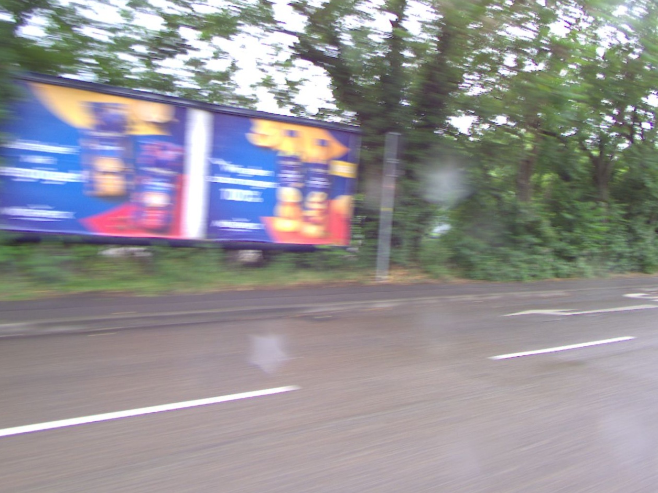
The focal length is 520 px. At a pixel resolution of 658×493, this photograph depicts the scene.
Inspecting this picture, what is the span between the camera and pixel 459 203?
15.1 metres

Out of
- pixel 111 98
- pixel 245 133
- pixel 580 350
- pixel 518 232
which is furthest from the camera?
pixel 518 232

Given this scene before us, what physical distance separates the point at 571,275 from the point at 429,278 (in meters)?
5.44

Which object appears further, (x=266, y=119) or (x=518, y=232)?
(x=518, y=232)

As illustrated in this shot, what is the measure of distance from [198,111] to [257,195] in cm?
208

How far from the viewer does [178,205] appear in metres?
10.1

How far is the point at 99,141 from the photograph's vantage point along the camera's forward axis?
30.1 ft

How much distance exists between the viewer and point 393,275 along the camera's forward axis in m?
12.0

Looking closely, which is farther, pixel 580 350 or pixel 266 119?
pixel 266 119

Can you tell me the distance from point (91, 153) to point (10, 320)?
12.6 ft

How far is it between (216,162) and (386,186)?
12.8 ft

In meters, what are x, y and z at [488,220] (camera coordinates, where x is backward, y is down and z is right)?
(-15.71, -0.74, 4.65)

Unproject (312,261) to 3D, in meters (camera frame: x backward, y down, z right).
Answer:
(-11.70, 0.31, -0.39)

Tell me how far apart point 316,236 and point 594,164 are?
10.8 metres

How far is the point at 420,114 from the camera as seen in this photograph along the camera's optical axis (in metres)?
12.6

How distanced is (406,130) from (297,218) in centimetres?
315

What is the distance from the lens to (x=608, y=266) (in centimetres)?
1723

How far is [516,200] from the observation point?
14.8 metres

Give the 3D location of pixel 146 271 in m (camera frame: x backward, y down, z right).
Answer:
(-9.65, 0.45, -3.51)

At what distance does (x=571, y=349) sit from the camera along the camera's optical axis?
704 centimetres

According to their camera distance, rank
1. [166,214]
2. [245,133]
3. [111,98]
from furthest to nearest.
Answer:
[245,133]
[166,214]
[111,98]

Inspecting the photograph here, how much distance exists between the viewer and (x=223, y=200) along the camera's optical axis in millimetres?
10578

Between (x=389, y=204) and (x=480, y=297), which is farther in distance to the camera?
(x=389, y=204)
